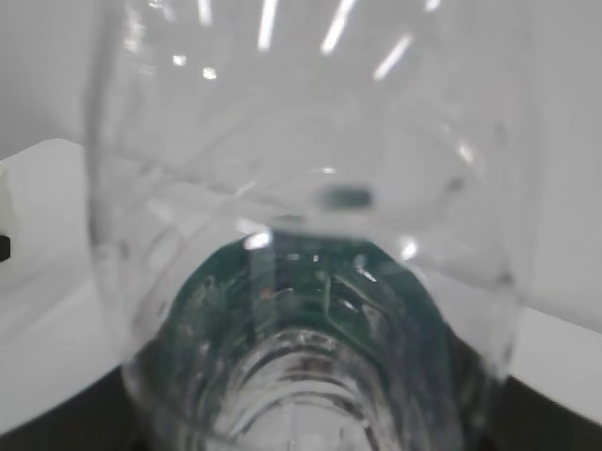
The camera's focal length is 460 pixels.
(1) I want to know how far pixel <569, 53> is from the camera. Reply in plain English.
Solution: It's roughly 366 mm from the lens.
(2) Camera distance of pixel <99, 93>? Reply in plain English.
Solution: About 675 mm.
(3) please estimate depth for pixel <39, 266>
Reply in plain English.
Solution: Looks like 553 mm.
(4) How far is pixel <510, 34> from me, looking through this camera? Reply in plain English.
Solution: Roughly 384 mm from the viewpoint.
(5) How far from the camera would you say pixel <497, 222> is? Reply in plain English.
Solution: Roughly 492 mm.
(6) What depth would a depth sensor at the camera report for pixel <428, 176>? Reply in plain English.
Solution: It's 477 mm away.
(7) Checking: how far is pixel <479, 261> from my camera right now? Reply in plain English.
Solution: I'd estimate 502 mm.
